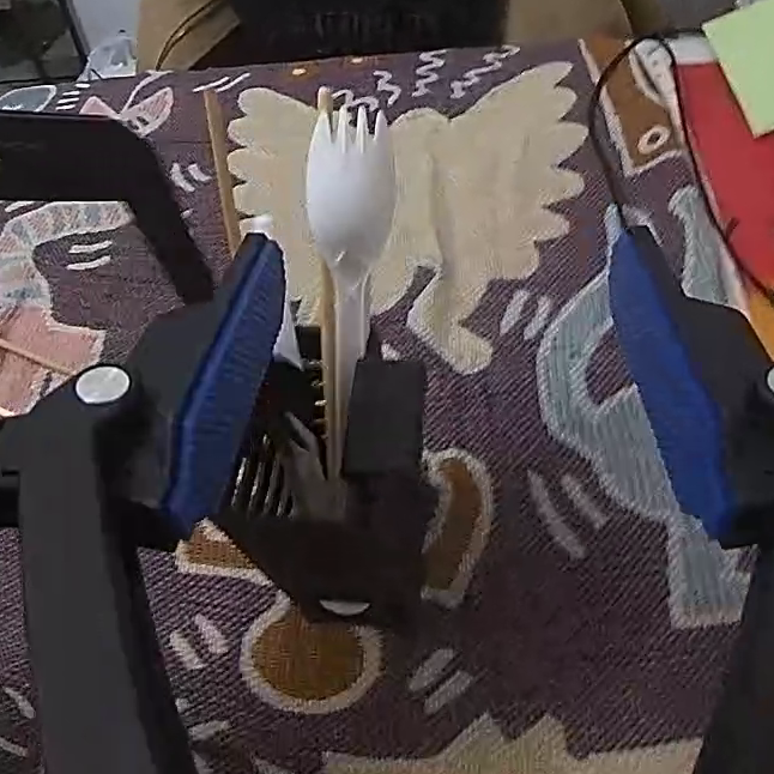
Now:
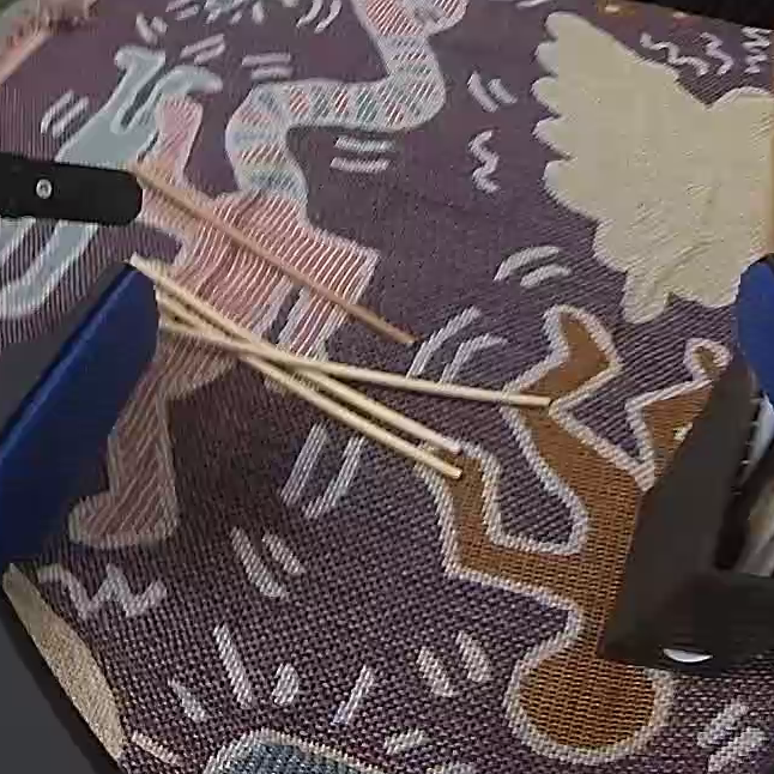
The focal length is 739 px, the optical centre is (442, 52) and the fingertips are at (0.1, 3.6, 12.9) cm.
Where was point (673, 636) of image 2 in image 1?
[324, 589]
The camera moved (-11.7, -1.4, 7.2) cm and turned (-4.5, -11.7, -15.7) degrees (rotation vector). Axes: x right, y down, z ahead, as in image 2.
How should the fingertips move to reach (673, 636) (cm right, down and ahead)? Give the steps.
In image 1: (324, 589)
Lens distortion: too large to triangulate
Depth by eye ≈ 15.5 cm
Right of the camera ≈ 6.7 cm
Down from the camera ≈ 16.9 cm
Offset = (right, down, depth) − fingertips = (6.7, 16.9, 15.5) − (0.1, 3.6, 12.9) = (6.6, 13.3, 2.6) cm
Would the fingertips close on that exact spot? no
